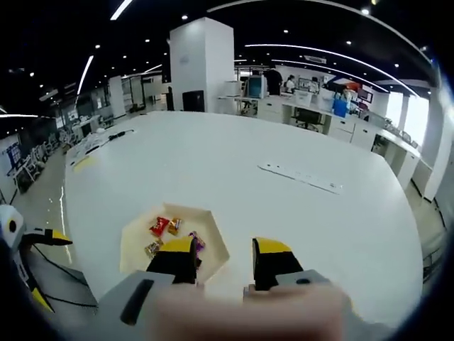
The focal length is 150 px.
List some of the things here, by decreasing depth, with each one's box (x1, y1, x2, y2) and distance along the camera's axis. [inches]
- black office chair: [292, 108, 321, 132]; 107.5 in
- white drawer cabinet: [258, 99, 285, 123]; 84.2 in
- computer monitor: [245, 75, 267, 99]; 82.1 in
- white drawer cabinet: [330, 117, 355, 134]; 63.5 in
- blue box: [333, 99, 348, 118]; 61.0 in
- white power strip: [258, 163, 343, 195]; 17.1 in
- gold wrapped candy: [168, 218, 182, 236]; 10.8 in
- red candy: [150, 217, 170, 237]; 10.7 in
- beige hexagonal tray: [120, 203, 230, 283]; 10.0 in
- purple candy: [189, 232, 205, 254]; 9.8 in
- gold wrapped candy: [145, 239, 164, 259]; 9.2 in

